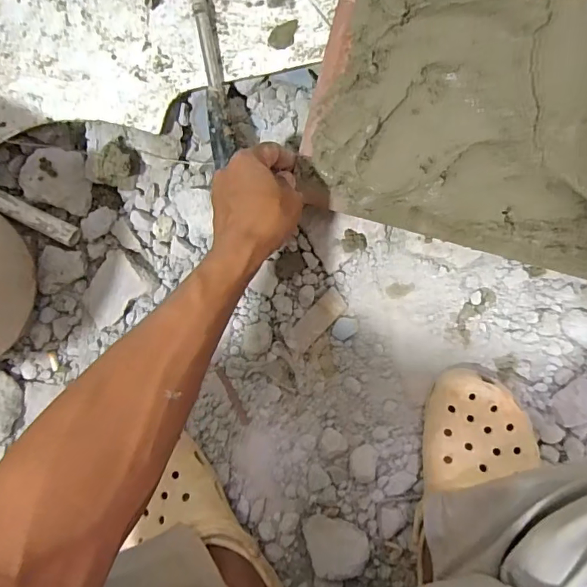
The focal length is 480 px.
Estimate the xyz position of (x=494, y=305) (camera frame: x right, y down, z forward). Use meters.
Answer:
(0.206, 0.012, 0.491)

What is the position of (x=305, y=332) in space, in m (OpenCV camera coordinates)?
(0.013, 0.043, 0.534)

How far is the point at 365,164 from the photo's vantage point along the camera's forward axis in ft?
1.433

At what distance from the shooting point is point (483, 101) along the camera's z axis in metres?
0.409

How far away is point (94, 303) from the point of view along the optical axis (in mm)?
548

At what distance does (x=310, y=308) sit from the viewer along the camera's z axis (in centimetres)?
53.1

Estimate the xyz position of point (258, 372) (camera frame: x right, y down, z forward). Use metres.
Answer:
(-0.039, 0.089, 0.547)

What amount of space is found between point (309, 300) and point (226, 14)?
11.81 inches

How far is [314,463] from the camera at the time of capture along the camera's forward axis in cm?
54.1

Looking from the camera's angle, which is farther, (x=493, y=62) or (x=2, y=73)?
(x=2, y=73)

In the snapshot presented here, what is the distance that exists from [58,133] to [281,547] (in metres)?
0.513

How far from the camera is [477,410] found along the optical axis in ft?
1.545

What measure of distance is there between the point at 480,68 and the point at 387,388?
12.99 inches

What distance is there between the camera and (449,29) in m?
0.402

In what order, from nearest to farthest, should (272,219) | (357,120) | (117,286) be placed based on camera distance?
(272,219) → (357,120) → (117,286)

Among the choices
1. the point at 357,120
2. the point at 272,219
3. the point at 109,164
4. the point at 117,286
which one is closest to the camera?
the point at 272,219

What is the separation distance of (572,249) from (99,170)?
1.532ft

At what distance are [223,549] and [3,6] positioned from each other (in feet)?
1.895

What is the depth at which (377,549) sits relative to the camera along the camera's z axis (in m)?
0.527

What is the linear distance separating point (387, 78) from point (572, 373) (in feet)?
1.135

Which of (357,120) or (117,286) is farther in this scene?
(117,286)

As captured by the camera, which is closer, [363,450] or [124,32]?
[124,32]

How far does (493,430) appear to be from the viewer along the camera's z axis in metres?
0.471
